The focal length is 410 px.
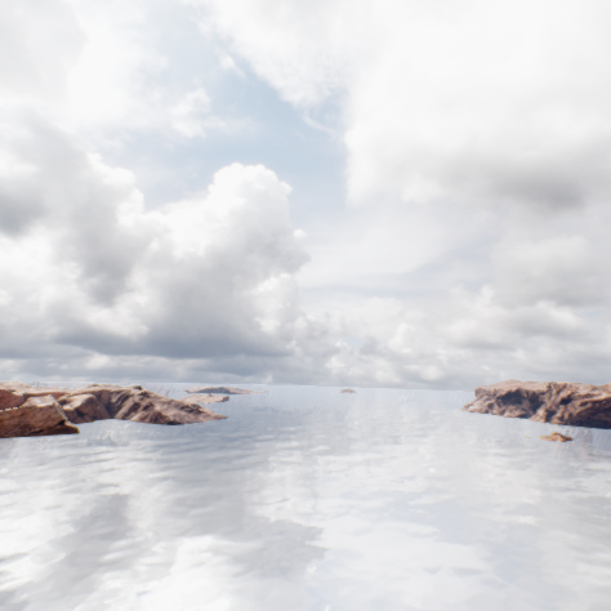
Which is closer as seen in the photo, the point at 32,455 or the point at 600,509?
the point at 600,509

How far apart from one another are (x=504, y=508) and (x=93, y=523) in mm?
50066

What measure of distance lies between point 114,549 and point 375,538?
2578 cm

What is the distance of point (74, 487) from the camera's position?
198 feet

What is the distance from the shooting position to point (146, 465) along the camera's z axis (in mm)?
74305

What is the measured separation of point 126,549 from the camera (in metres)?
40.4

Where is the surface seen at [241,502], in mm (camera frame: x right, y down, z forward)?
(-8240, 26050, 55226)

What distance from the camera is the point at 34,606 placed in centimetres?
3075

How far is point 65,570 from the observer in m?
36.1

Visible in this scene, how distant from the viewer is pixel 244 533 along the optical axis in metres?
44.8

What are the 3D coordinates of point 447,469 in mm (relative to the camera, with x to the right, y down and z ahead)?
(26108, 30417, 75783)

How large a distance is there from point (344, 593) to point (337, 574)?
3.22 meters

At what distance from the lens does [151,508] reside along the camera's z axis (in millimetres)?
52130

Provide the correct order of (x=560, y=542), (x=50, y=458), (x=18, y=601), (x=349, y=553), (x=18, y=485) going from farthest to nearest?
(x=50, y=458) > (x=18, y=485) > (x=560, y=542) > (x=349, y=553) > (x=18, y=601)

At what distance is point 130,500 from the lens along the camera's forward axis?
5495 centimetres

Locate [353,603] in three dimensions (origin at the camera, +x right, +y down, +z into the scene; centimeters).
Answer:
(367, 2246, 3158)

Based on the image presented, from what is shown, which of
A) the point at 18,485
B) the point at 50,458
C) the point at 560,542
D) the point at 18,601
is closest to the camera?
the point at 18,601

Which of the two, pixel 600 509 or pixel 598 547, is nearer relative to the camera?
pixel 598 547

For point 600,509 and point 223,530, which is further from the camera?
point 600,509

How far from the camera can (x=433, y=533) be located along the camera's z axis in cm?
4571

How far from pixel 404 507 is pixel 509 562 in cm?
1685

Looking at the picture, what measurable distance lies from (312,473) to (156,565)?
37158 millimetres

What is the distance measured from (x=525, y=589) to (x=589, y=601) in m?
4.50
